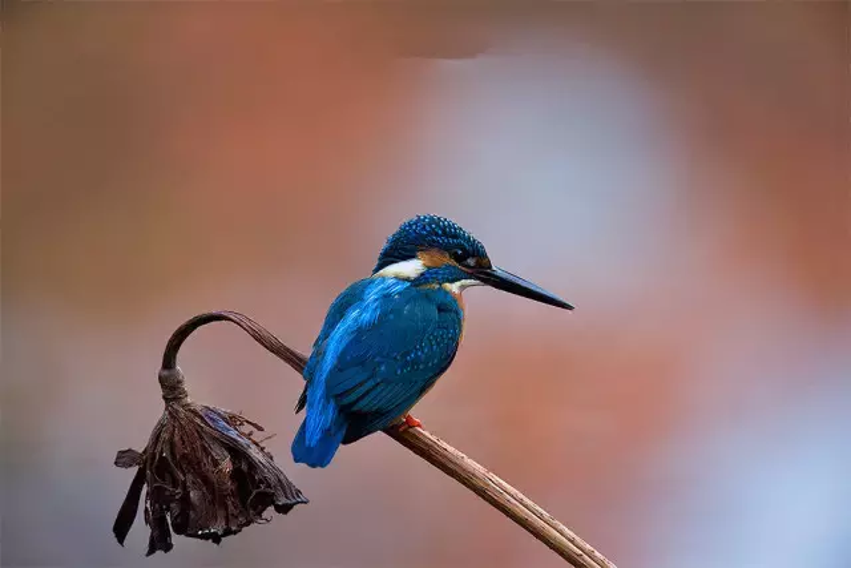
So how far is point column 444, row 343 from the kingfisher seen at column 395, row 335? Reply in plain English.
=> Straight-line distance, point column 444, row 343 to the kingfisher seen at column 395, row 335: 0.8in.
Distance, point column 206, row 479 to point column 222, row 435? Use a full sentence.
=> The distance from point column 206, row 479 to point column 222, row 435 is 0.6in.
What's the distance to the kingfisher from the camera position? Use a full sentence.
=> Measured from the camera, the kingfisher is 18.9in away.
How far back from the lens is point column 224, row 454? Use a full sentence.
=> In camera coordinates, point column 224, row 454 has a depth of 17.7in.
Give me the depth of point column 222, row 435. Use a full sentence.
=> Measured from the camera, point column 222, row 435 is 17.8in away.
